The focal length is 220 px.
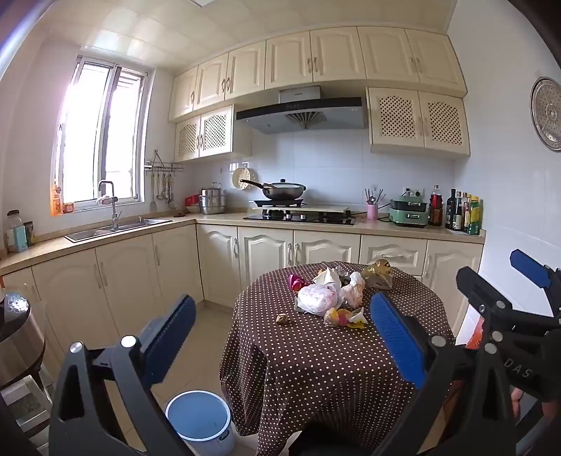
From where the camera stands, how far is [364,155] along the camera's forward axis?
158.8cm

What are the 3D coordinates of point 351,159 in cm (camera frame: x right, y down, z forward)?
(57.1, -61.1, 163.7)

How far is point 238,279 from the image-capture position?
1559 millimetres

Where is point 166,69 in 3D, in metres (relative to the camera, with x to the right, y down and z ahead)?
(-1.231, -1.750, 1.542)

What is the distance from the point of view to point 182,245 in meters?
1.502

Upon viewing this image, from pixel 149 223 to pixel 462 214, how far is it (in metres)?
2.183

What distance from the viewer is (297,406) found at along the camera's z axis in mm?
301

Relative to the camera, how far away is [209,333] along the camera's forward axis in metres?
1.399

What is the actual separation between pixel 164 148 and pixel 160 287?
1360 millimetres

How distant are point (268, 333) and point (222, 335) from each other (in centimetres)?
118.7

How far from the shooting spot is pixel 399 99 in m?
1.125

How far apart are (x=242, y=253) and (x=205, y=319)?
0.657m

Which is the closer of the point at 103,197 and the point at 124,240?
the point at 124,240

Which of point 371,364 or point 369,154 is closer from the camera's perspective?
point 371,364

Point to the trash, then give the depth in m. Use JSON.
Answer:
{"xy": [333, 298], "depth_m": 0.443}

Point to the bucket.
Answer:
(198, 416)

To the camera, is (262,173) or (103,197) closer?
(103,197)

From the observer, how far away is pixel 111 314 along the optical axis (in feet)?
2.988

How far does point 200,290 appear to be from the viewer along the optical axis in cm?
170.9
